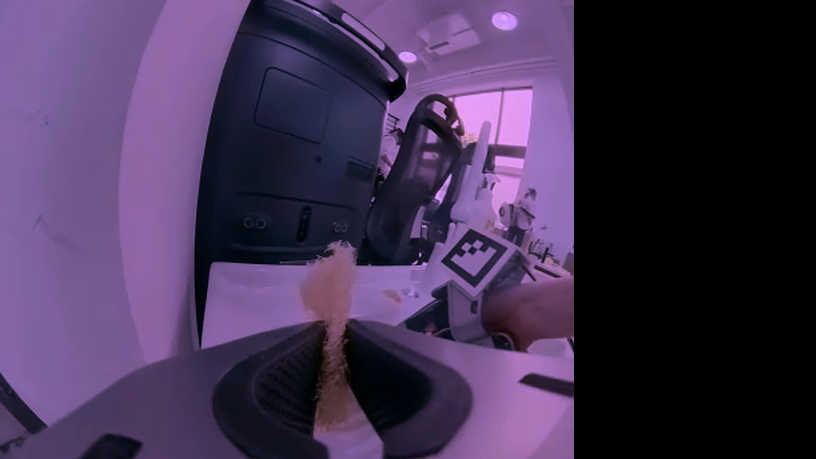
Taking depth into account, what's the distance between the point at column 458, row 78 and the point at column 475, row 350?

255.0 inches.

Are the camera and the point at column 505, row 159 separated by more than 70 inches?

Yes.

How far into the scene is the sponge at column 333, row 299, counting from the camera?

4.0 inches.

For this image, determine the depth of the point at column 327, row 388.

3.6 inches.

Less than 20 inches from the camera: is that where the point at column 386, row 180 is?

No.

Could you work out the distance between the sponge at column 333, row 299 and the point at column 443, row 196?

50.7 inches.

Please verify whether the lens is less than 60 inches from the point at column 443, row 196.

Yes.

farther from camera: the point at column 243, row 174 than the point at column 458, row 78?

No.

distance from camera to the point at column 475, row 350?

1.9 inches.

